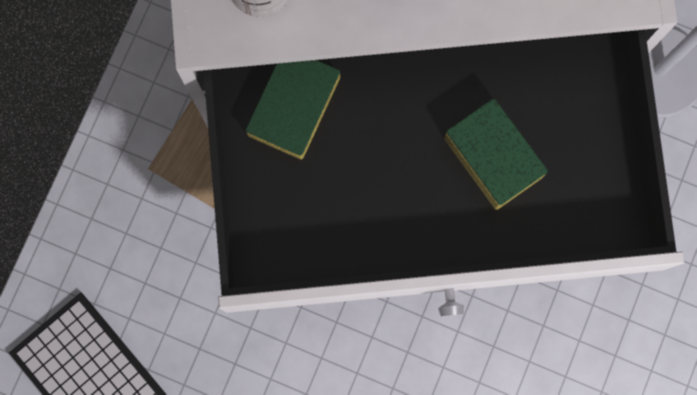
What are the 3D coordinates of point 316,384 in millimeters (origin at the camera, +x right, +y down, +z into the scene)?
(-46, 263, 1627)

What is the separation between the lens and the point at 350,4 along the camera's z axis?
46.72 inches

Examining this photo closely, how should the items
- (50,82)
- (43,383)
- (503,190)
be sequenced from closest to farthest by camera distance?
(503,190) → (43,383) → (50,82)

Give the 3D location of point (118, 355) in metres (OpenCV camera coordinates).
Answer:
(-0.322, 0.220, 1.618)

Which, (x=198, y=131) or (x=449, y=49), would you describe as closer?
(x=449, y=49)

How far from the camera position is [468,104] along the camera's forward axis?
1269 millimetres

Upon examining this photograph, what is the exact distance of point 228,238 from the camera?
1.231 metres

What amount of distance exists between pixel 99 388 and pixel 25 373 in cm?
10.7

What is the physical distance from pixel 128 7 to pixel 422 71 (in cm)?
126.8

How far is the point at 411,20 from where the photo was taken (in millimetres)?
1184

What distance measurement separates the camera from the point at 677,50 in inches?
61.84

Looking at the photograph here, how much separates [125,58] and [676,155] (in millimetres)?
819

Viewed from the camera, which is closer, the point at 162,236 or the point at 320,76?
the point at 320,76

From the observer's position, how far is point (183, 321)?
5.379ft

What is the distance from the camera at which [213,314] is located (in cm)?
164.1

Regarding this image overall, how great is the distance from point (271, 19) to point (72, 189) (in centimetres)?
60.4

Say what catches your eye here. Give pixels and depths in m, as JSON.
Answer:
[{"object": "sponge", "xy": [495, 154], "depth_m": 1.224}]

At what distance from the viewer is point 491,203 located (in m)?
1.246
